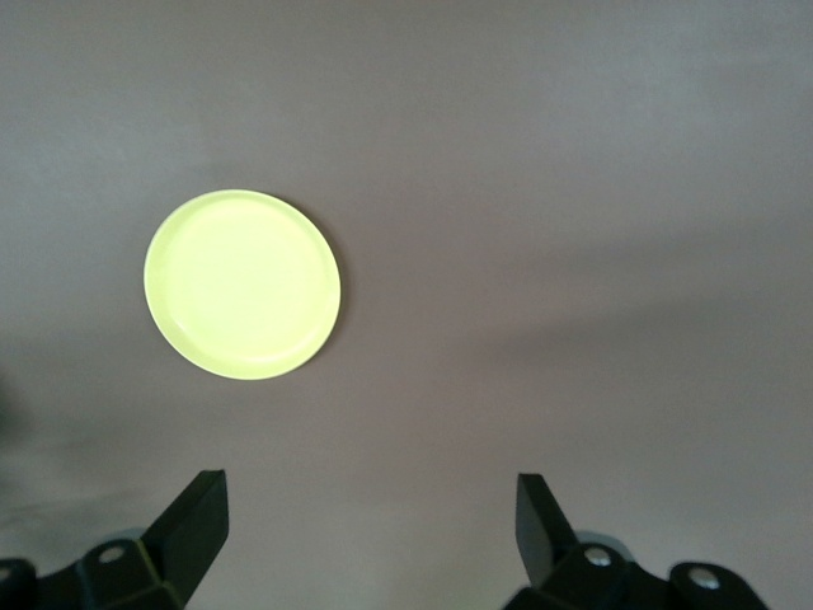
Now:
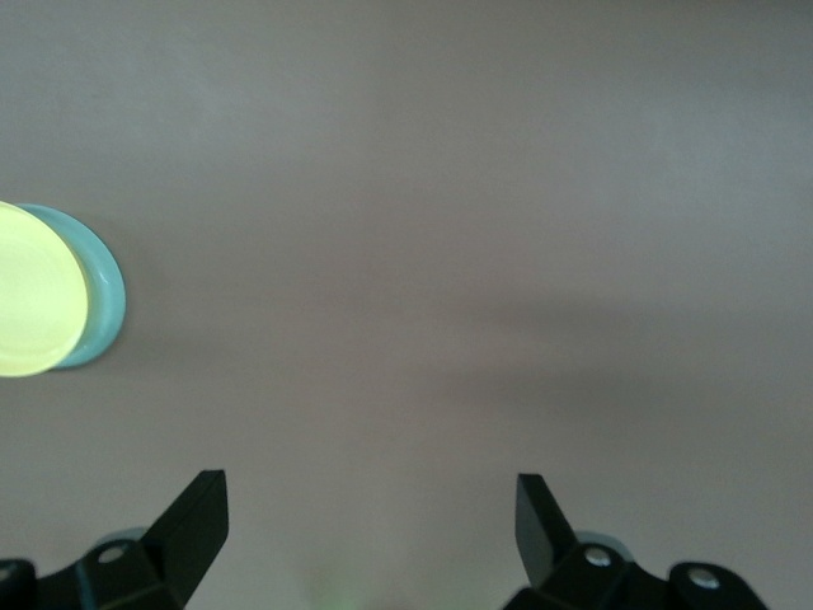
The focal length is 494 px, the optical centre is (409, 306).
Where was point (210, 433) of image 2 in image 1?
[146, 508]
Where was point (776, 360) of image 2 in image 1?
[734, 279]
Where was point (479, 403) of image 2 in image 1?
[415, 409]
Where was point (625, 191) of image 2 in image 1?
[503, 137]
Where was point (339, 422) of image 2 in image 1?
[273, 464]
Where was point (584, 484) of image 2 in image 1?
[558, 467]
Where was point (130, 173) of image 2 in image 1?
out of view
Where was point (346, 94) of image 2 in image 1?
[165, 119]
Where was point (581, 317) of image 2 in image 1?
[497, 288]
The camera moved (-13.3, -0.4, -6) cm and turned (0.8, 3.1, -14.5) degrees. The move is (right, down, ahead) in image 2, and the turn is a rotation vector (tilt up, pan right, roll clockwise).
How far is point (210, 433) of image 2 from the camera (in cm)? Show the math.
Same point in image 1: (146, 508)
Lens distortion: small
With the camera's turn undone = (146, 508) rotated by (-0.8, -3.1, 14.5) degrees = (64, 444)
Disparity in x = 64 - 210 = -146 px
Pixels from centre = 64 - 409 = -345 px
Depth = (focal length * move right - pixels from centre * move ahead) / disparity = (494 * (-13.3) - (-345) * (-6)) / (-146) = (-6570.2 - 2070) / (-146) = -8640.2 / (-146) = 59.2 cm
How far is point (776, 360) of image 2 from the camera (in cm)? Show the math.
Same point in image 1: (734, 279)
Lens distortion: small
With the camera's turn undone = (734, 279) rotated by (-0.8, -3.1, 14.5) degrees = (693, 363)
Disparity in x = 693 - 776 = -83 px
Pixels from centre = 693 - 409 = 284 px
Depth = (focal length * move right - pixels from centre * move ahead) / disparity = (494 * (-13.3) - 284 * (-6)) / (-83) = (-6570.2 - (-1704)) / (-83) = -4866.2 / (-83) = 58.6 cm
